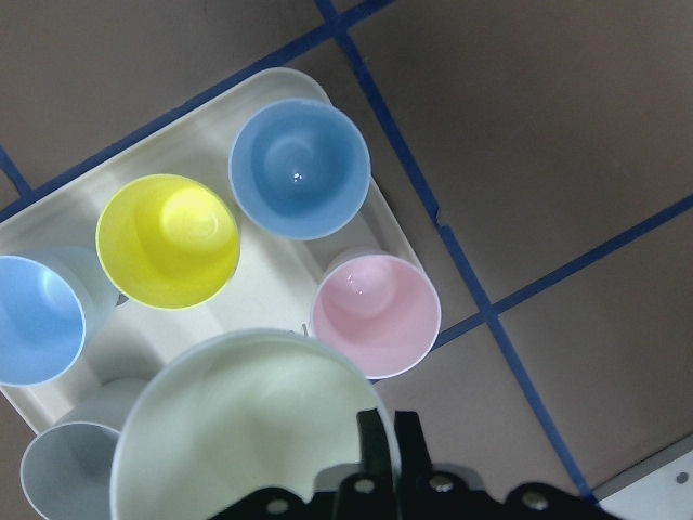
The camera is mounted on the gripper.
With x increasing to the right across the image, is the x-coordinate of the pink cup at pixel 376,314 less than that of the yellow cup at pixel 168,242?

no

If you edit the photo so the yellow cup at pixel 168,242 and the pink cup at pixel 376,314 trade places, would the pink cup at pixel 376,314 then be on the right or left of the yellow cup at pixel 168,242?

left

